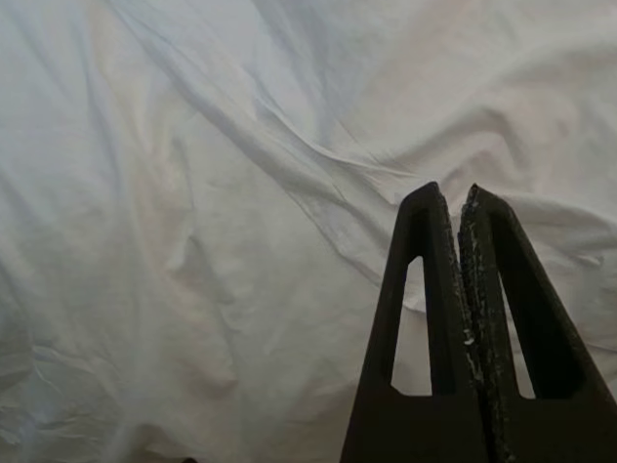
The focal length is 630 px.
**Question:** Of the spot at pixel (564, 274) and the spot at pixel (209, 215), which one is farther from the camera?
**Answer:** the spot at pixel (209, 215)

**Question:** I want to know how far the spot at pixel (336, 225) is from the camera. Round it.
**Answer:** 0.39 m

**Question:** Work out how far the spot at pixel (50, 90) is from the camera's viewpoint. Round it.
**Answer:** 0.47 m

